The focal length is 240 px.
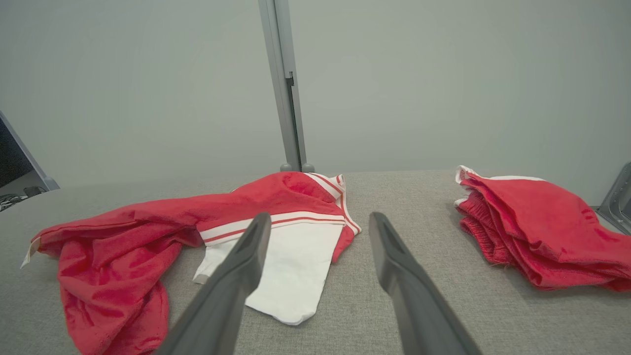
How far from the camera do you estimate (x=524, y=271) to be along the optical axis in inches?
8.68

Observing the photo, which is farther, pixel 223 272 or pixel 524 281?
pixel 524 281

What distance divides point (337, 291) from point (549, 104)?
2.493 feet

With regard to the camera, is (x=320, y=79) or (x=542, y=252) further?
(x=320, y=79)

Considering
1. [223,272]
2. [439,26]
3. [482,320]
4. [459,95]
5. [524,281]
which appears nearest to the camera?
[223,272]

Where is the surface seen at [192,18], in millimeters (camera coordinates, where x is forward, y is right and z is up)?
(593, -306, 449)

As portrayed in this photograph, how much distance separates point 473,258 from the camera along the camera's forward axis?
0.244 meters

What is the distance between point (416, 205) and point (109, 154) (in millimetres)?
1002

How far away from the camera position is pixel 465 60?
570 mm

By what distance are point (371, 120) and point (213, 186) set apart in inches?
18.05

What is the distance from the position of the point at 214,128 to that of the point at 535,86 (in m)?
0.871

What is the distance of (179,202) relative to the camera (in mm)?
257

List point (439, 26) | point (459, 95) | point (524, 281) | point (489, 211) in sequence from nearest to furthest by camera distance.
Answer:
point (524, 281) < point (489, 211) < point (439, 26) < point (459, 95)

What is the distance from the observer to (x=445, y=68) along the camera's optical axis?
58.6cm

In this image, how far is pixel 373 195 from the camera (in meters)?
0.358

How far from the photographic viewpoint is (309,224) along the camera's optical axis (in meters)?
0.273

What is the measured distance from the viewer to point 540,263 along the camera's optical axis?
0.197m

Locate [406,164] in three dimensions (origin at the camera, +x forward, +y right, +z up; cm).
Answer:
(73.1, 27.6, 10.1)

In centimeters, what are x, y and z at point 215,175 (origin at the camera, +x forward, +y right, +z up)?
(82.7, -33.8, 7.7)

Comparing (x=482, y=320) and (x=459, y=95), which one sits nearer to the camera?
(x=482, y=320)

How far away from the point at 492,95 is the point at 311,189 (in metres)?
0.601

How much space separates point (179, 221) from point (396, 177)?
32.0 cm

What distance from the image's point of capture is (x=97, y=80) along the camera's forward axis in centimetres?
69.5
